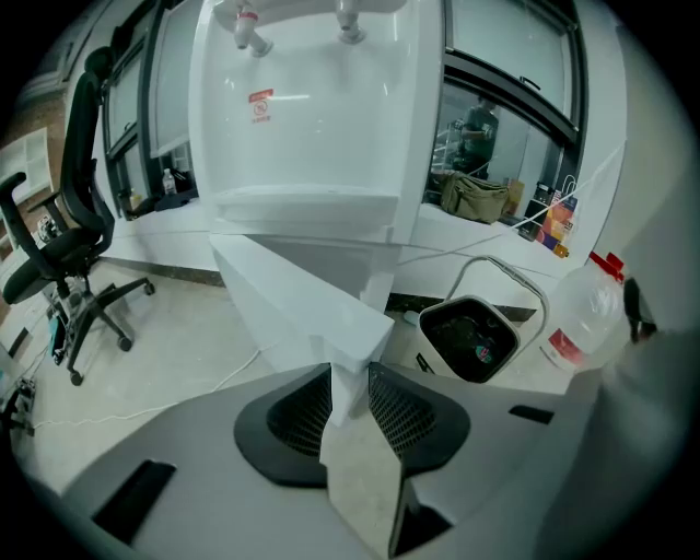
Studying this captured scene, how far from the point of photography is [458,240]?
0.457 meters

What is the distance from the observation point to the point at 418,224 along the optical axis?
1.464 feet

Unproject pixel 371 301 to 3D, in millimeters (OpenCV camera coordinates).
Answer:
(44, 40, 322)

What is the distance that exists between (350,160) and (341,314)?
0.171 metres

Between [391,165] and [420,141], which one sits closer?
[420,141]

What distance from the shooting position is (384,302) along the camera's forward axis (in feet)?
1.041

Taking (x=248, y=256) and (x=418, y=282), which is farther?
(x=418, y=282)

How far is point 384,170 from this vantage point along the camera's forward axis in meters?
0.165

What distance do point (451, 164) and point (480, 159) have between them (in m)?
0.192

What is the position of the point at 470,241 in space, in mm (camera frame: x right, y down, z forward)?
(392, -128, 453)

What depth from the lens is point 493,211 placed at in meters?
0.476

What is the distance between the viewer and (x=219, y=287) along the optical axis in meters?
0.673

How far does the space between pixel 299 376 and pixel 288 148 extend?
231 millimetres

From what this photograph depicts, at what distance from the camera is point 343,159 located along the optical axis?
165 millimetres

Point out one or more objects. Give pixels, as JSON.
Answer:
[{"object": "door", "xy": [295, 307]}, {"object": "dispenser", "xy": [317, 109]}]

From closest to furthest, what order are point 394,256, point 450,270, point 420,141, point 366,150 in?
1. point 420,141
2. point 366,150
3. point 394,256
4. point 450,270

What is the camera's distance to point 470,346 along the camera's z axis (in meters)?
0.355

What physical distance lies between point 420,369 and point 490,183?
0.647m
